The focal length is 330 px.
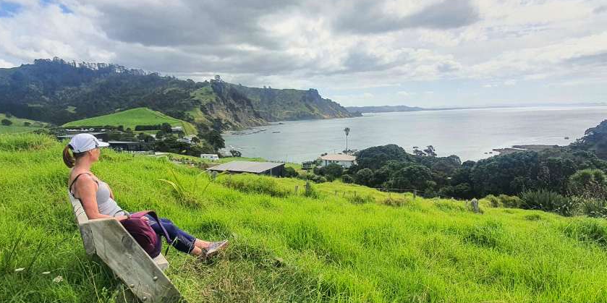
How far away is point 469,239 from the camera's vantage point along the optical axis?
452 cm

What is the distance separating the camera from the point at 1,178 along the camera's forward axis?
5.52 metres

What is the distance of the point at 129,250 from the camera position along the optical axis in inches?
91.2

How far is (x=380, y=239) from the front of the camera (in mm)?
4294

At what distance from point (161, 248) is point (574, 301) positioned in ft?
11.8

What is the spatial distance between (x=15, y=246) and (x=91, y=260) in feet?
2.11

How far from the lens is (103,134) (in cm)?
6474

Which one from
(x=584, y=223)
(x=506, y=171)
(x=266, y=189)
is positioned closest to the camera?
(x=584, y=223)

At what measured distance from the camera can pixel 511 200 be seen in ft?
75.4

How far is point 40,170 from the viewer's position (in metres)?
6.13

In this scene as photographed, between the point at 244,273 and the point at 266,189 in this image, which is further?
the point at 266,189

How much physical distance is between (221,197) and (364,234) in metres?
3.36

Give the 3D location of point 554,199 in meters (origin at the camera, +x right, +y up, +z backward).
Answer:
(15.71, -3.07, -19.79)

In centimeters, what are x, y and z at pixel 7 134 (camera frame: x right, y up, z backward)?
(-843, 45, -1016)

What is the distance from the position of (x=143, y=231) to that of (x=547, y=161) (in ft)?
141

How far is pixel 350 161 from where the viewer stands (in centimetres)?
5927

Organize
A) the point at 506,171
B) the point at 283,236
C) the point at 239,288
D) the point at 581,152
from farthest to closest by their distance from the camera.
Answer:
1. the point at 581,152
2. the point at 506,171
3. the point at 283,236
4. the point at 239,288

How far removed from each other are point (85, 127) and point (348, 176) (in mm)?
67231

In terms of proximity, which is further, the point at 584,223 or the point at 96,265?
the point at 584,223

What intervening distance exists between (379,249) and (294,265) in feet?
4.20

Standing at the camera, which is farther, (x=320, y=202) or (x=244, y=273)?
(x=320, y=202)

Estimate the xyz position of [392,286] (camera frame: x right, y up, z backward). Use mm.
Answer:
(796, -1208, -2869)

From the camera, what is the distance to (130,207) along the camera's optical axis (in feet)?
17.0
